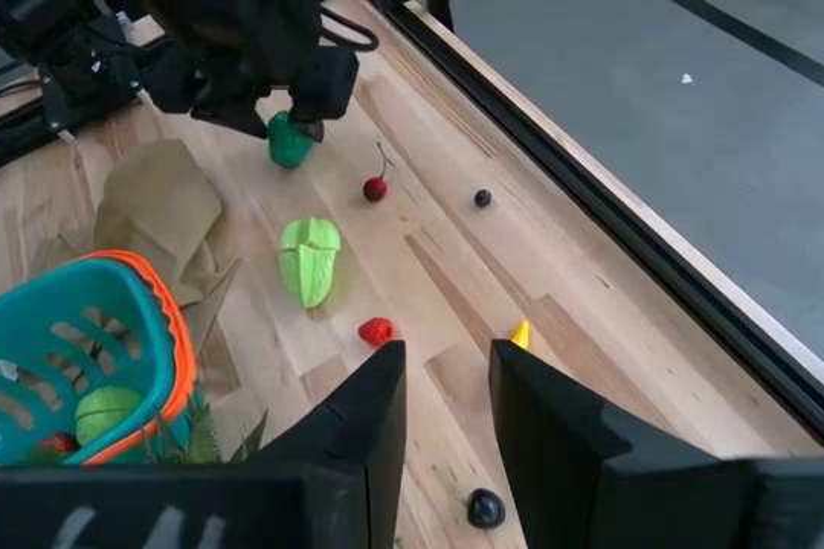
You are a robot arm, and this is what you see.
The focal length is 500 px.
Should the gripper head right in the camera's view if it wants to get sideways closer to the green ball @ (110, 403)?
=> no
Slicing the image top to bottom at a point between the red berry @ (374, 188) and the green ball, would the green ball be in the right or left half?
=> left
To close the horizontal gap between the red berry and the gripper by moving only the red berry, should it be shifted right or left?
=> right
